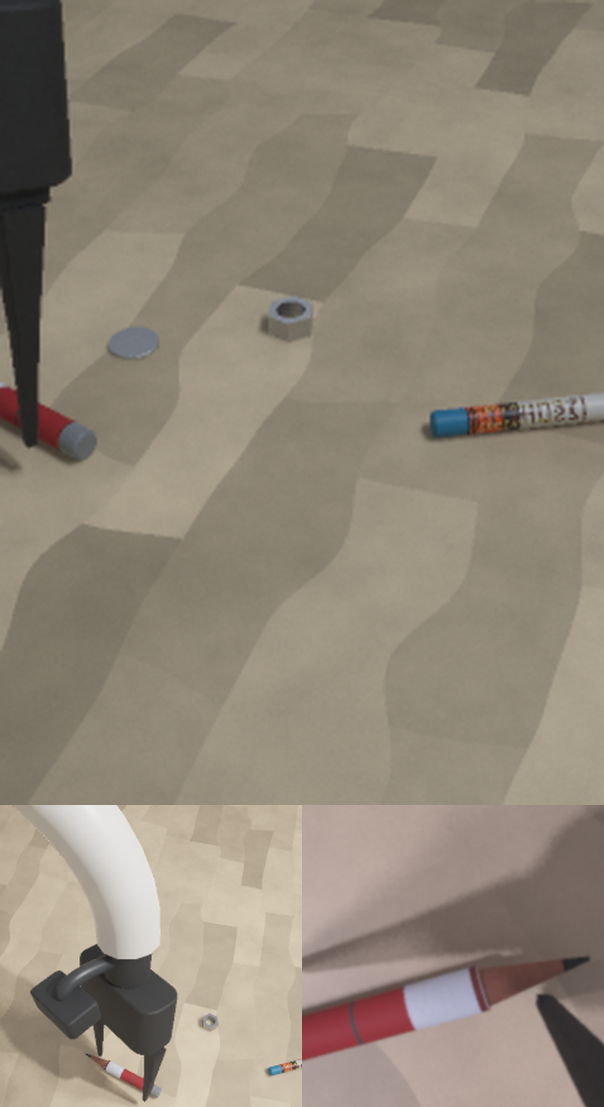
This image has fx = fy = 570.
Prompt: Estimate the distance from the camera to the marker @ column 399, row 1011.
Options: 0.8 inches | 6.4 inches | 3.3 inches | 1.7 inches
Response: 6.4 inches

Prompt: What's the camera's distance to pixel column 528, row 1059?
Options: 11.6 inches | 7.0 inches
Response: 7.0 inches

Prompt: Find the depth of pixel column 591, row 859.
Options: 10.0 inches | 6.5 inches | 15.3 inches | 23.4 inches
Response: 6.5 inches

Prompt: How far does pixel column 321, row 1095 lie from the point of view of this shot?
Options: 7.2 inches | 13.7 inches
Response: 7.2 inches

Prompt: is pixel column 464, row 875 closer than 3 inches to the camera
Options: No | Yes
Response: No

